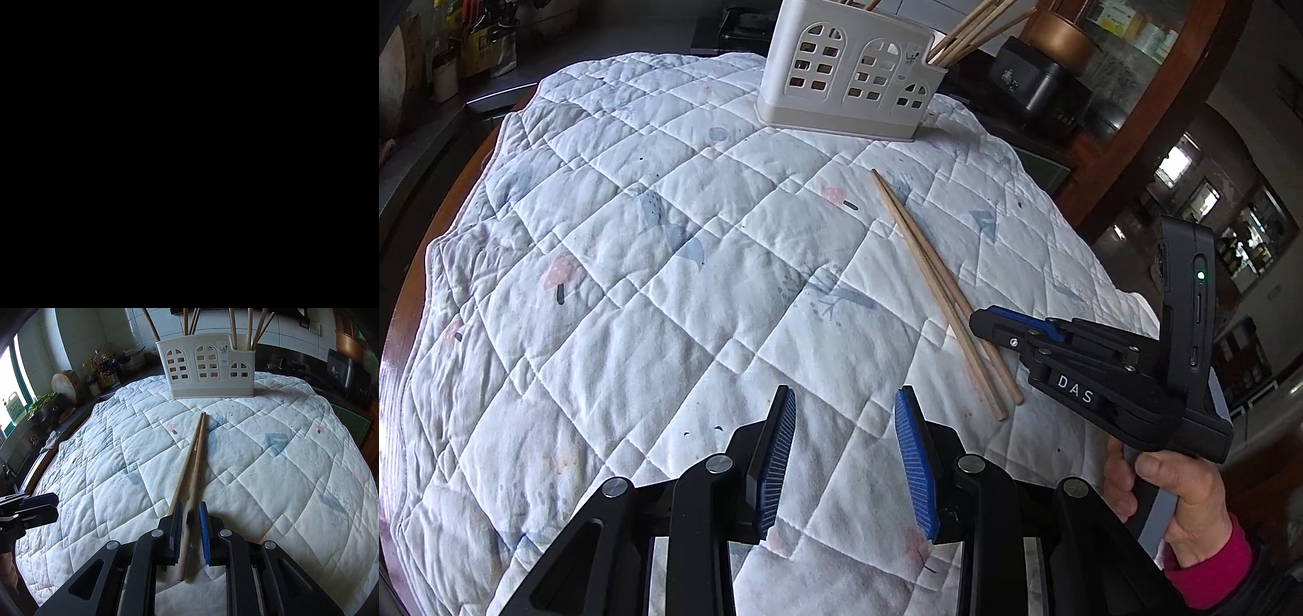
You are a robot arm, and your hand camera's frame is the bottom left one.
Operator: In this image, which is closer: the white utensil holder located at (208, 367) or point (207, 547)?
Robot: Point (207, 547), I think.
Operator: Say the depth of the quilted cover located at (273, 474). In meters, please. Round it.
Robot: I'd say 0.15 m.
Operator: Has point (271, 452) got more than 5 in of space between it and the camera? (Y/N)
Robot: Y
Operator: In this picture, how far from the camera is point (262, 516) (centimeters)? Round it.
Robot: Looks like 12 cm.
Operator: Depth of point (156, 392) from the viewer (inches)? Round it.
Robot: It's roughly 15 in from the lens.
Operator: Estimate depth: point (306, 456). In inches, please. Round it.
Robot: About 6 in.
